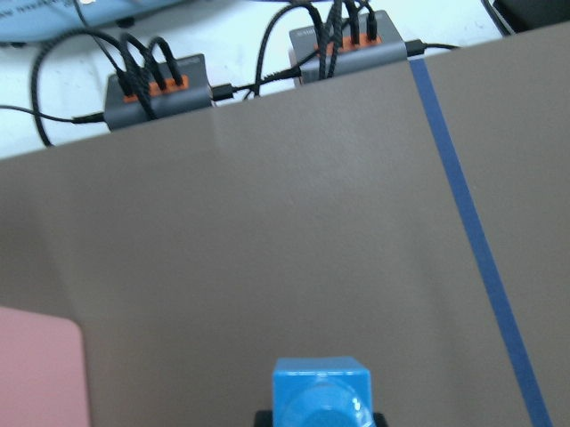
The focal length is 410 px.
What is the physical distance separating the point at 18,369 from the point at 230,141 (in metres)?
0.17

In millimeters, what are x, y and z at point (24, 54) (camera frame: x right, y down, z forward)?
(-270, -163, 422)

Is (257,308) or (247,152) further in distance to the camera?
(247,152)

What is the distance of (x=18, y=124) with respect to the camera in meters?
0.40

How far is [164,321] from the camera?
23.9 cm

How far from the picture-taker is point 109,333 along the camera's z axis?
0.783ft

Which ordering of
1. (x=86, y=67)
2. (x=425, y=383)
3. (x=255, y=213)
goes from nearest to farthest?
(x=425, y=383)
(x=255, y=213)
(x=86, y=67)

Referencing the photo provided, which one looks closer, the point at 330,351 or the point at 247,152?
the point at 330,351

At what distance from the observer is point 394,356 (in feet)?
0.75

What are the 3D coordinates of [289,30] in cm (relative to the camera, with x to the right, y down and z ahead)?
(0.4, -18.4, 41.6)

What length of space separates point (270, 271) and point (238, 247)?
0.080 ft

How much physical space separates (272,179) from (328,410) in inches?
6.18

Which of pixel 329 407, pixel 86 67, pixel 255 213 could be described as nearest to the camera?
pixel 329 407

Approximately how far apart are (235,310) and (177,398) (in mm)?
56

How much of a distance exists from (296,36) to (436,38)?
0.454 feet

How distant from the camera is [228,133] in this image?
269mm

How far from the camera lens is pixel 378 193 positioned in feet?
0.83

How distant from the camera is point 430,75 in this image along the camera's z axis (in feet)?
0.90

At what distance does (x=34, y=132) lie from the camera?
0.40 m

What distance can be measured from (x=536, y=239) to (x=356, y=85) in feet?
0.48

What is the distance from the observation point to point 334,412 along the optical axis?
12.7cm

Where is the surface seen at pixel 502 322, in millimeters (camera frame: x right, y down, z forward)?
(121, 62, 230)

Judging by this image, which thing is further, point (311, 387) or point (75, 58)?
point (75, 58)
